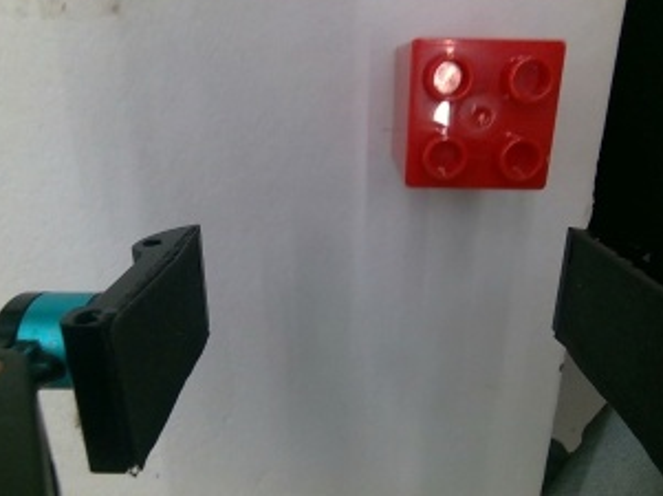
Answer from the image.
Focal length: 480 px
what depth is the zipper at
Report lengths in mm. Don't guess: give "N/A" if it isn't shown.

N/A

